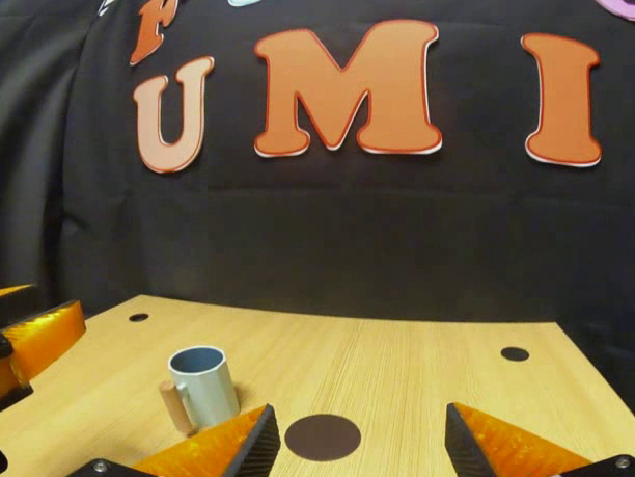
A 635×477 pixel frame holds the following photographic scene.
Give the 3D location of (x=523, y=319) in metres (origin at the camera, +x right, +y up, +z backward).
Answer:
(0.408, -0.179, -0.552)

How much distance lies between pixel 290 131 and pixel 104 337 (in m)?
0.585

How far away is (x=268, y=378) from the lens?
1.424ft

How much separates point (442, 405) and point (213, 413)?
11.06 inches

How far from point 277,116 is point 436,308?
532 mm

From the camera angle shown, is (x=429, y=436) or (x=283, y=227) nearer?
(x=429, y=436)

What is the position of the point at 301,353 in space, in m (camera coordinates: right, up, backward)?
(-0.030, -0.215, -0.521)

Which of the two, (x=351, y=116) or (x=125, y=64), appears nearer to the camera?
(x=351, y=116)

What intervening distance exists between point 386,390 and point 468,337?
0.241 meters

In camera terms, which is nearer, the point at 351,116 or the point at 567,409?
the point at 567,409

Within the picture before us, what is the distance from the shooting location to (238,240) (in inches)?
28.69

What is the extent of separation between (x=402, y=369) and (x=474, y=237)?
0.959 ft

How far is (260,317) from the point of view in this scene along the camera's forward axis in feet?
2.264

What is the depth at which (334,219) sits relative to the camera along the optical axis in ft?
2.082

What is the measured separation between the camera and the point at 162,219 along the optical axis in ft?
2.617

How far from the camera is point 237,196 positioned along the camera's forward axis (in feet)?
2.290

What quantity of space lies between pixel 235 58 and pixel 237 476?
773 mm

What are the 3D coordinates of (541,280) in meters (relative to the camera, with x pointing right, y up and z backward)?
(0.420, -0.082, -0.520)

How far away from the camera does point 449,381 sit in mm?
405

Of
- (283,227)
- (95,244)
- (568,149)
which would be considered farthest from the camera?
(95,244)

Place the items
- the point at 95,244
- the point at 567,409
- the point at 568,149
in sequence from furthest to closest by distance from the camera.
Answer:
1. the point at 95,244
2. the point at 568,149
3. the point at 567,409

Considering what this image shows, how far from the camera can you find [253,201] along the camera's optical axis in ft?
2.251

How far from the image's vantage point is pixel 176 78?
0.683 metres
